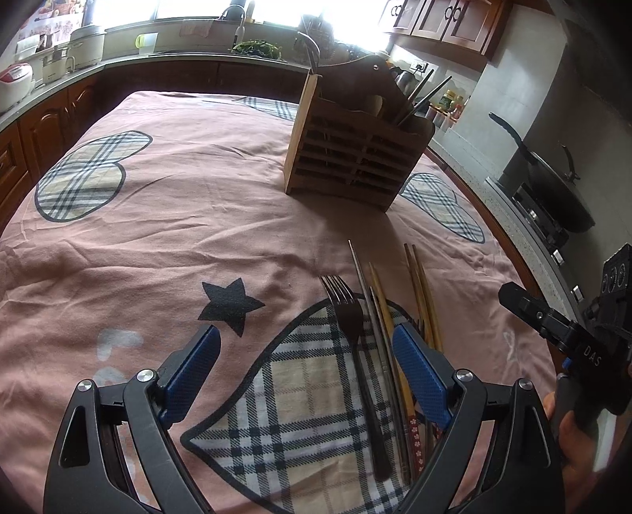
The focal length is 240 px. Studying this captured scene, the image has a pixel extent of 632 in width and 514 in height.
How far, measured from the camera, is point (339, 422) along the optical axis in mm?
135

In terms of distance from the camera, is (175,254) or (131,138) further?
(131,138)

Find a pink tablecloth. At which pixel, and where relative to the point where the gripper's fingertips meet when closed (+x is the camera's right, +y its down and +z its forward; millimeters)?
(166,221), offset (-123, -69, 61)

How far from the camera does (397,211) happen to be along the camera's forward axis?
326 millimetres

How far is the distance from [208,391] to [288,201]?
0.202m

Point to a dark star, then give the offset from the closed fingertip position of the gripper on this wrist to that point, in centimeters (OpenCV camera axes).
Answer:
(230, 302), offset (-5.2, -0.4, 3.5)

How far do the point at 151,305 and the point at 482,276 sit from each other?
392 mm

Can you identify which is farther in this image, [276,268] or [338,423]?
[276,268]

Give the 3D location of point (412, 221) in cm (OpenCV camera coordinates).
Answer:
(15.3, -5.4, 31.8)

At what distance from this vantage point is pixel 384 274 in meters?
0.230

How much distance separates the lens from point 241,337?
0.154m

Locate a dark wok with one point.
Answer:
(553, 185)

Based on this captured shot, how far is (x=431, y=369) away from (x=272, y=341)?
110 millimetres

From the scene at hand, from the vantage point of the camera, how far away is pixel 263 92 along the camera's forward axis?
1.096m

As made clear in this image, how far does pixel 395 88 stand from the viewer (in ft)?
0.767

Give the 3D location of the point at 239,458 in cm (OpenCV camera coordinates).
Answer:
(-3.7, 11.5, 10.2)

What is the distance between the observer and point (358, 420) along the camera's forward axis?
13.8cm

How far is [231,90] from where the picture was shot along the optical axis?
3.429ft

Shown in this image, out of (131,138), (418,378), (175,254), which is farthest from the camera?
(131,138)

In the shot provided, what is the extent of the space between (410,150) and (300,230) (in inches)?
6.32

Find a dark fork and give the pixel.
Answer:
(351,336)

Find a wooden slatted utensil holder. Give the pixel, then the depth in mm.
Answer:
(355, 157), 249 mm
